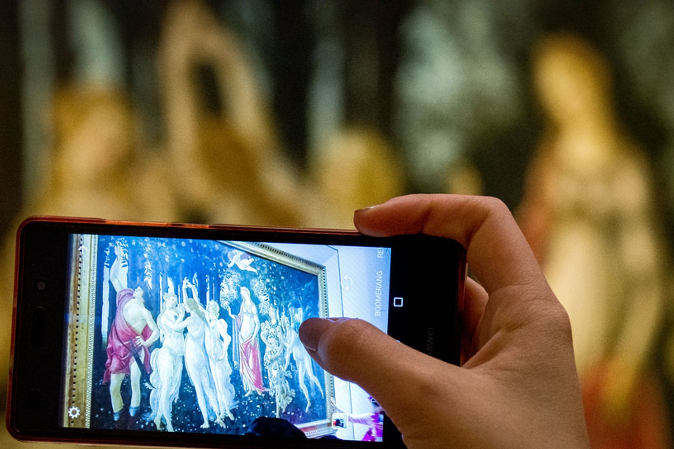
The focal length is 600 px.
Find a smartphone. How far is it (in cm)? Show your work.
Pixel: (213, 332)
Opposite edges: (13, 342), (457, 322)
Size in pixels = √((457 - 13)² + (342 - 322)²) = 444 px
Actual size ≈ 14.1 cm
Distance from the camera = focal length × actual size / size in pixels = 600 × 14.1 / 444 = 19.1 cm
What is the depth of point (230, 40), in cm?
26.9
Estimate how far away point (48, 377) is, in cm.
18.9
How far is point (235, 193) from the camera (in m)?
0.269
